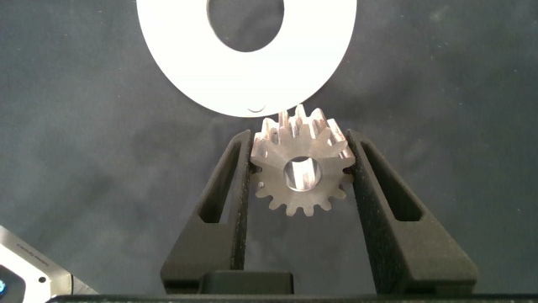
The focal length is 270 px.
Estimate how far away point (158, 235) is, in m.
0.249
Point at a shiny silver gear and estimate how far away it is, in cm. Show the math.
Location: (301, 154)
Edge pixels: (255, 180), (347, 144)
Size in pixels = sqrt((347 - 255)**2 + (180 - 144)**2) = 99 px
Real size ~ 3.9 cm
Depth = focal length * real size / size in pixels = 270 * 3.9 / 99 = 10.6 cm
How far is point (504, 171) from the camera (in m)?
0.211
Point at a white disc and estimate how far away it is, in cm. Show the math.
Location: (255, 83)
Edge pixels: (154, 58), (341, 58)
Size in pixels = 341 - 154 = 187 px
Real size ~ 12.8 cm
Depth = focal length * real size / size in pixels = 270 * 12.8 / 187 = 18.5 cm
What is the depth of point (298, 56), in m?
0.183
